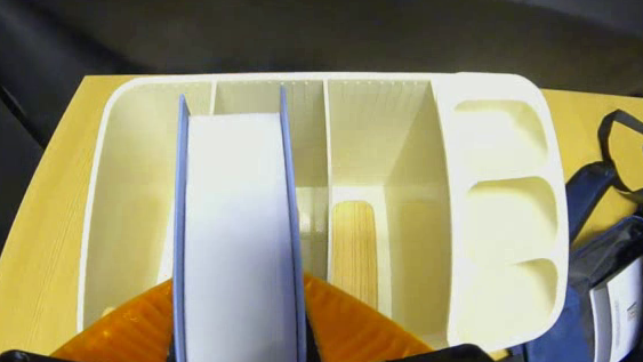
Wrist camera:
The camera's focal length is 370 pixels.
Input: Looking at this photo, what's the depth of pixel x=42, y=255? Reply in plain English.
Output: The depth of pixel x=42, y=255 is 33.8 centimeters.
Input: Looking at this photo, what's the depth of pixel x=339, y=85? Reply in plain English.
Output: The depth of pixel x=339, y=85 is 25.9 centimeters.
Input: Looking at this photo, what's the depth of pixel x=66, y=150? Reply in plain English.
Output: The depth of pixel x=66, y=150 is 40.3 centimeters.
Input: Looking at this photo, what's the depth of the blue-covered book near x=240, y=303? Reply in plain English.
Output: The depth of the blue-covered book near x=240, y=303 is 10.9 centimeters.
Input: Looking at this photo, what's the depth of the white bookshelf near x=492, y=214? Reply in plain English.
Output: The depth of the white bookshelf near x=492, y=214 is 26.6 centimeters.
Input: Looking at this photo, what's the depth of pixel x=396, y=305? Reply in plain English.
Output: The depth of pixel x=396, y=305 is 34.5 centimeters.
